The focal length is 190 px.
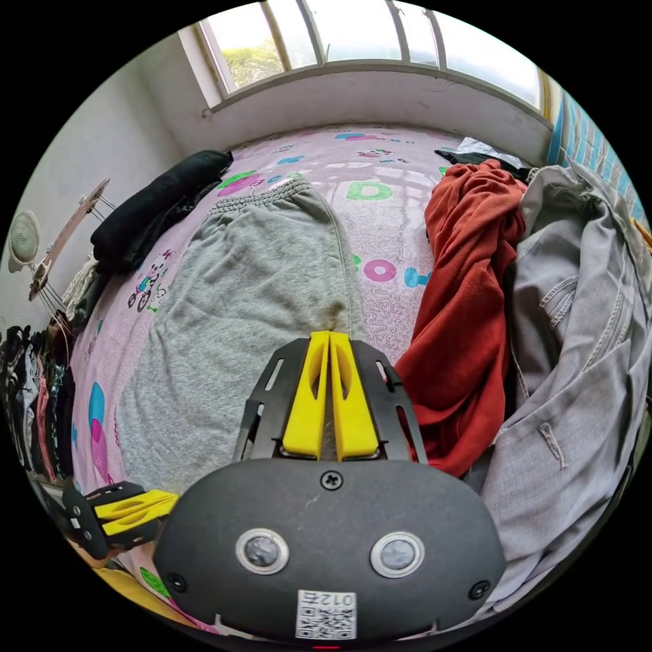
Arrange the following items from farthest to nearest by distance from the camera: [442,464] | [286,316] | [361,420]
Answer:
1. [286,316]
2. [442,464]
3. [361,420]

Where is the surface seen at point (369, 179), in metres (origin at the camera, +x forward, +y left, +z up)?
(0.331, -0.093, 0.334)

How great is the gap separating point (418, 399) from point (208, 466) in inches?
8.04

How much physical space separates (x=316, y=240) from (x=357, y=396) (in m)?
0.21

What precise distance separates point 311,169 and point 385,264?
1.351ft

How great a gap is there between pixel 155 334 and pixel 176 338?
56 millimetres

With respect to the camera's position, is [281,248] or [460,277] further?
[281,248]

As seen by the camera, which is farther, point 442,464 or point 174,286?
point 174,286

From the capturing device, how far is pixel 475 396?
109 mm

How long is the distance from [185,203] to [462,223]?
73.3 centimetres

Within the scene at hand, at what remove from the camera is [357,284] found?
0.651 feet

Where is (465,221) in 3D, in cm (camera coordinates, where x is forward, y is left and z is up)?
(11.6, -11.4, 9.1)

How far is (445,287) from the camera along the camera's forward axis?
11.4 centimetres

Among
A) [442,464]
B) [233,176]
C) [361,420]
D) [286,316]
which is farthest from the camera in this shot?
[233,176]

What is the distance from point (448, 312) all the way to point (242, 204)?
1.142ft

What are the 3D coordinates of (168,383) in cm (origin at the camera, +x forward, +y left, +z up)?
(18.1, 19.4, -6.1)

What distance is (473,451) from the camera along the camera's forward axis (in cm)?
9.3

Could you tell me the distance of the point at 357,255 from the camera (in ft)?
0.77

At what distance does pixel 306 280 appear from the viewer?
0.20m

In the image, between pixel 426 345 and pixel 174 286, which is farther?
pixel 174 286

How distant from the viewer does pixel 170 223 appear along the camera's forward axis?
42.3 cm

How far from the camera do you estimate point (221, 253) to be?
0.24 meters

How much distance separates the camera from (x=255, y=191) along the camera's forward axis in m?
0.39
